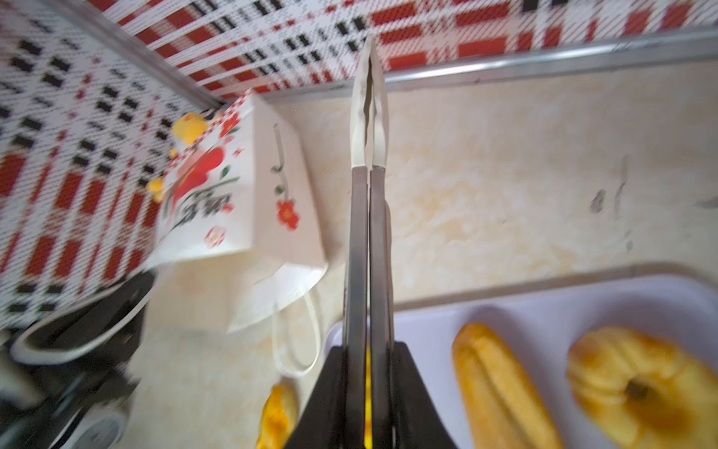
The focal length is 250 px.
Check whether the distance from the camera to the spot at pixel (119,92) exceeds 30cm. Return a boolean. true
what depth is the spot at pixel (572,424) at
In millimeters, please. 221mm
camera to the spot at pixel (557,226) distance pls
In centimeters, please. 26.5cm
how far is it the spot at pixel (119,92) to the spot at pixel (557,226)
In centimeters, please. 78.9cm
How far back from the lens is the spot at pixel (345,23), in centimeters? 38.5cm
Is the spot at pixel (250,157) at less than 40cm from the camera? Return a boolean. true
